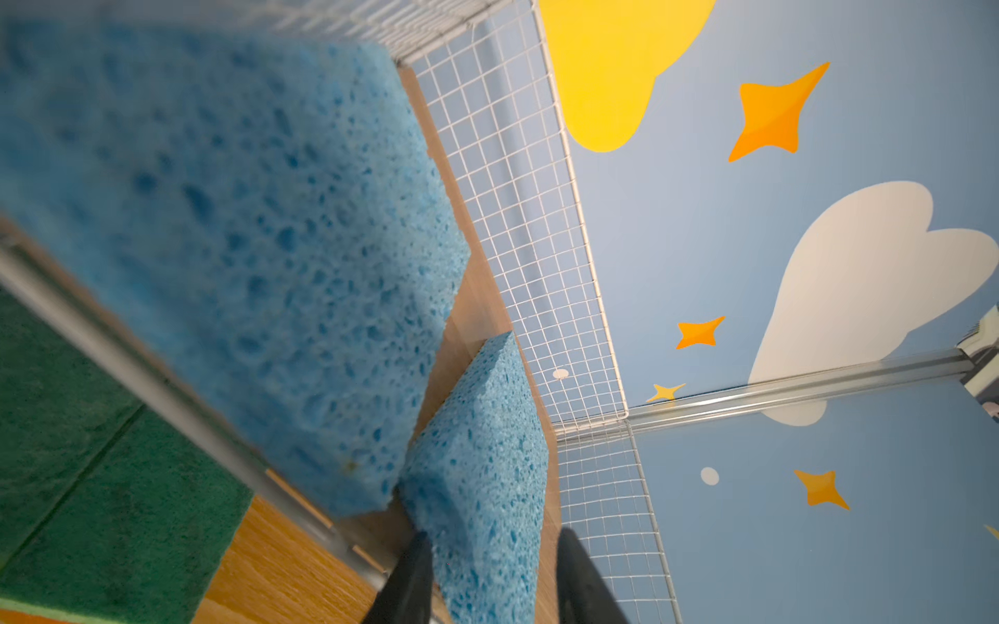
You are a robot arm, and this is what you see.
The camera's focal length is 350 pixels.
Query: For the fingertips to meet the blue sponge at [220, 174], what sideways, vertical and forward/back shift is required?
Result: 48 mm left, 83 mm up, 3 mm forward.
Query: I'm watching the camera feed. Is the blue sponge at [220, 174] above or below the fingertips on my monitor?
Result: Above.
